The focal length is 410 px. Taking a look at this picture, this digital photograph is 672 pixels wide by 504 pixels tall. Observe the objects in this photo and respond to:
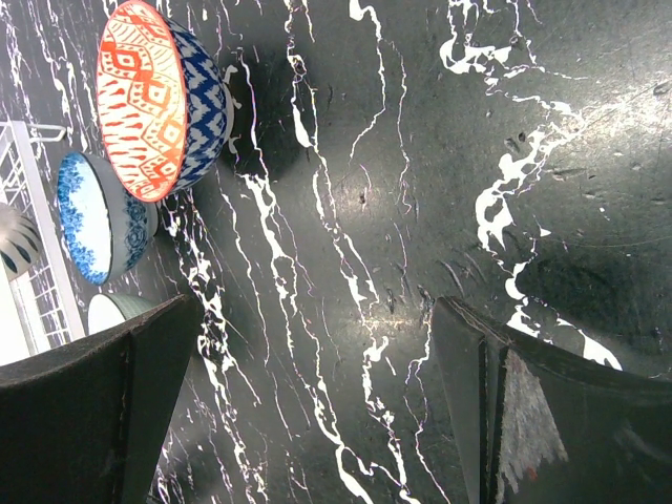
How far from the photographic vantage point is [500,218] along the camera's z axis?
0.179 metres

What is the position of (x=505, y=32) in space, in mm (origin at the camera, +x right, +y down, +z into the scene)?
(68, -90, 164)

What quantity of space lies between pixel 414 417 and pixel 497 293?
0.298ft

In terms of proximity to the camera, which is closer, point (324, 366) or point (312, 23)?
point (312, 23)

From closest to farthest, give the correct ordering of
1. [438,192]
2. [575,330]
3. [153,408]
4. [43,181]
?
1. [153,408]
2. [575,330]
3. [438,192]
4. [43,181]

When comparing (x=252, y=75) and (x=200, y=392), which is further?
(x=200, y=392)

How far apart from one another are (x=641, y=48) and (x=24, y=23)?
2.174 ft

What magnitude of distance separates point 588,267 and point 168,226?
0.329 metres

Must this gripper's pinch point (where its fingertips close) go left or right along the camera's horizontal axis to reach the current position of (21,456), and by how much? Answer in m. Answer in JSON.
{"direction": "left", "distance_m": 0.042}

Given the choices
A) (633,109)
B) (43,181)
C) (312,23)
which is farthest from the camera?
(43,181)

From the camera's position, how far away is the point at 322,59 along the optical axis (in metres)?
0.225

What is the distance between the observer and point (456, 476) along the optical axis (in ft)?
0.720

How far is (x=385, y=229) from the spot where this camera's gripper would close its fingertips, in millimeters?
84

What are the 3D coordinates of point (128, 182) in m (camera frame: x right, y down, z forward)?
(-0.144, -0.051, 0.284)

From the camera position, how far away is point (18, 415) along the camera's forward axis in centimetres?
6.5

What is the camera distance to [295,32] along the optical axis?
234 millimetres

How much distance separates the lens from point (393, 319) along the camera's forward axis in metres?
0.227

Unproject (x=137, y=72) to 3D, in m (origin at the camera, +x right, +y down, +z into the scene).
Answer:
(-0.140, -0.128, 0.287)

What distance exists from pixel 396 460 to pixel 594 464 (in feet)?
0.671

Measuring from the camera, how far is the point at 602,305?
0.524 ft

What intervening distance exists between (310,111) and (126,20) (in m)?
0.132

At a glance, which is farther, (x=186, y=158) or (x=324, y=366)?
(x=324, y=366)

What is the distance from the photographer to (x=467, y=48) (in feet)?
0.573

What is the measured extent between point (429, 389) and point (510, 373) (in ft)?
0.468

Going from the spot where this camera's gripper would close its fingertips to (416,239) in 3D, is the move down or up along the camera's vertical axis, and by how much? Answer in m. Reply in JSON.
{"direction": "up", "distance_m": 0.025}

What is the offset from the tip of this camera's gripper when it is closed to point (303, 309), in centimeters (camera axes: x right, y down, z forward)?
(-1.4, 1.8, 12.4)

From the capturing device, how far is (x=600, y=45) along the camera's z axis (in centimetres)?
14.5
